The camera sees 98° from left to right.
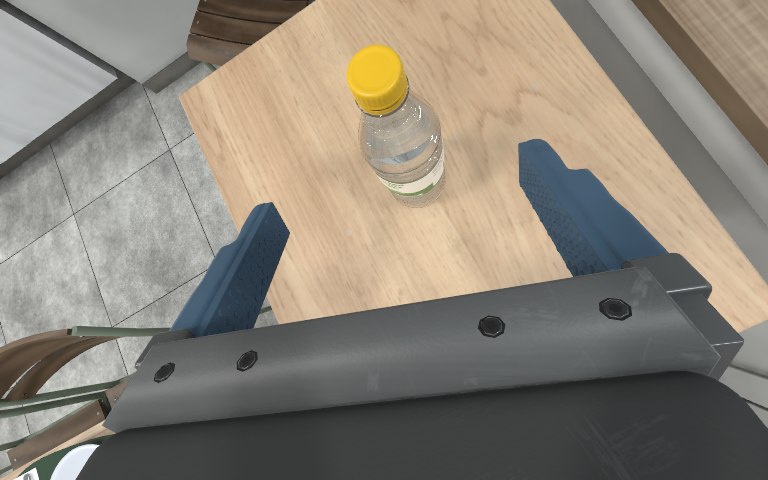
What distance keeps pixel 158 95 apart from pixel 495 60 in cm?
177.5

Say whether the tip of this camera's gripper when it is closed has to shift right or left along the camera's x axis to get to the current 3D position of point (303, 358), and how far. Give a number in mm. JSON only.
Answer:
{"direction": "left", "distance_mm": 20}

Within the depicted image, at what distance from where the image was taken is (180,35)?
141.7 centimetres

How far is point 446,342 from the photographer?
6.1 centimetres

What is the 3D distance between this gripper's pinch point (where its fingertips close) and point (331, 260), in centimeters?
25.8

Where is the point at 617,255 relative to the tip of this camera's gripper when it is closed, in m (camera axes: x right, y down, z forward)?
(0.053, 0.025, -0.073)

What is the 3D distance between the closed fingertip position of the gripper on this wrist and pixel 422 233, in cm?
23.0

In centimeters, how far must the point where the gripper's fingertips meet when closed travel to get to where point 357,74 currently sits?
7.3

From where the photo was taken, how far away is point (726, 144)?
0.365 meters

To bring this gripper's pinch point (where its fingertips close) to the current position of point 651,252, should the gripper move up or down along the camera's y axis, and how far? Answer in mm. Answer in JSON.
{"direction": "down", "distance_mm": 25}

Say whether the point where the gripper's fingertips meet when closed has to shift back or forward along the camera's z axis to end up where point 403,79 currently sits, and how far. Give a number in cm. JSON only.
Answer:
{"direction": "forward", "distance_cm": 2.6}

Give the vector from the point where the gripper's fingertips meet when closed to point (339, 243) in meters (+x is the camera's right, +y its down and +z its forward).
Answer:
(-0.057, 0.026, 0.245)

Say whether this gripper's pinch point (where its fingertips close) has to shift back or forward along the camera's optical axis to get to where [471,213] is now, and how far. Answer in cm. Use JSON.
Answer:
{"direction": "forward", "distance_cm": 21.7}

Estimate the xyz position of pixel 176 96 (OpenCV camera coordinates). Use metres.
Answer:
(-0.976, -0.675, 1.570)

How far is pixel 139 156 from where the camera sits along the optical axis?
157.9 cm

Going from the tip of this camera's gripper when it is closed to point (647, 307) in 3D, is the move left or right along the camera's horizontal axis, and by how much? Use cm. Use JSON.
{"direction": "right", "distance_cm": 4.0}

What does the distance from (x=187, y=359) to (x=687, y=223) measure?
42.5 cm

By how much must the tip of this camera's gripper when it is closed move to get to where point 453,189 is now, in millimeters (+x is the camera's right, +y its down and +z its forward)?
(75, -35, 224)

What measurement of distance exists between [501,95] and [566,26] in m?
0.101

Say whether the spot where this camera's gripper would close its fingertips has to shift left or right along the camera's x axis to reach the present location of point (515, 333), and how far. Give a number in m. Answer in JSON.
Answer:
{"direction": "right", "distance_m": 0.019}
